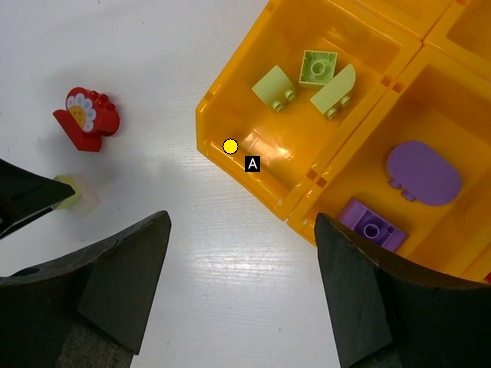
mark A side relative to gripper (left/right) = left
